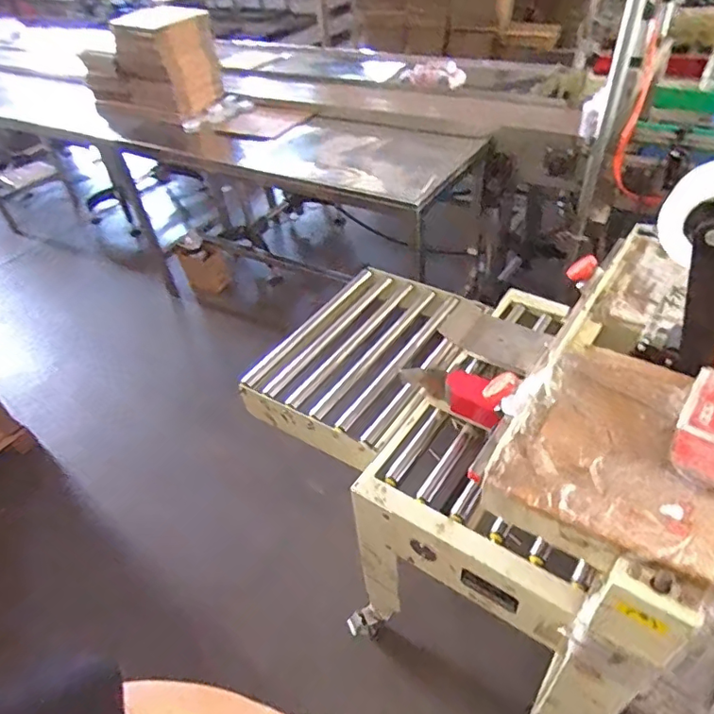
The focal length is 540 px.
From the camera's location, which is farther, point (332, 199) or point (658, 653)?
point (332, 199)

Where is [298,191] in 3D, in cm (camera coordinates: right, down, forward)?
(-26.9, -77.0, 250.3)

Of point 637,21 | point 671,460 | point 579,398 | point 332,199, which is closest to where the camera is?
point 671,460

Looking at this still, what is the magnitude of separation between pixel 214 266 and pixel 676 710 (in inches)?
88.00

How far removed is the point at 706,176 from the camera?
66.5 cm

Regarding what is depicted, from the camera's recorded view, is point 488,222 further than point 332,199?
No

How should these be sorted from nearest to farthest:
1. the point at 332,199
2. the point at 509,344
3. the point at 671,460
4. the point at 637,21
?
the point at 671,460 → the point at 509,344 → the point at 637,21 → the point at 332,199

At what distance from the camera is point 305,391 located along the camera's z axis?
48.13 inches

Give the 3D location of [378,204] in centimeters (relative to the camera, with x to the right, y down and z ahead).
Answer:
(10.3, -72.8, 256.5)

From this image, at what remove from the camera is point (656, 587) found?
0.614 metres

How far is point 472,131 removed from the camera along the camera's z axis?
211.4 cm

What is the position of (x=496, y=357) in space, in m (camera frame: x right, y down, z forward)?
(0.268, 0.001, 1.024)

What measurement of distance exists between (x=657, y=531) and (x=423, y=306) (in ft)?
2.727

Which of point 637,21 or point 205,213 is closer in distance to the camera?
point 637,21

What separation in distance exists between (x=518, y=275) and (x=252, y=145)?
1191 millimetres

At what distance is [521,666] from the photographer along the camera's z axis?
1.341 metres

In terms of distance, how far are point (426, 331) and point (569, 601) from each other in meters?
0.675

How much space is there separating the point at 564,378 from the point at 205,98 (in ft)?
5.658

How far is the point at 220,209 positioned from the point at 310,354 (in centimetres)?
159.2

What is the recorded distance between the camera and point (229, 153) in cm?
211.9

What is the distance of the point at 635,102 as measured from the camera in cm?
134.6

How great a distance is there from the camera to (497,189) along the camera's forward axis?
5.852ft

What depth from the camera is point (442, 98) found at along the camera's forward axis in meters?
2.017
